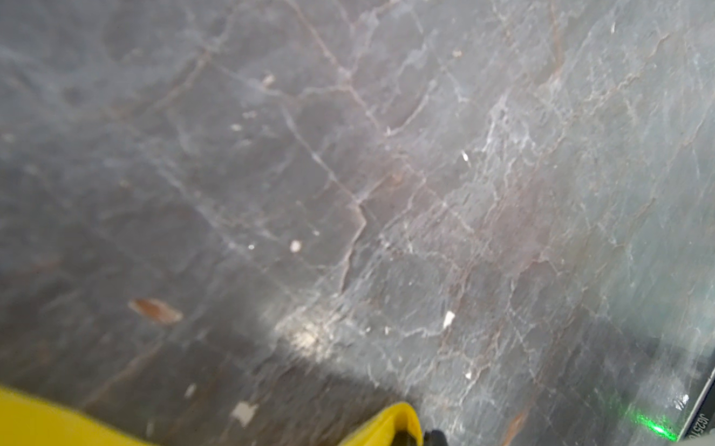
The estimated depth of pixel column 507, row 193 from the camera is 101 millimetres.
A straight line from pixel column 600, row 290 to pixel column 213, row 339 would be 141 millimetres long.
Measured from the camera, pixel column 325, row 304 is 79 millimetres away.
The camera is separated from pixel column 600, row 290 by 133 millimetres.
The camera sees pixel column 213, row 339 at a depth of 70 millimetres.
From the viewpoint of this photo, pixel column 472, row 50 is 89 millimetres away.
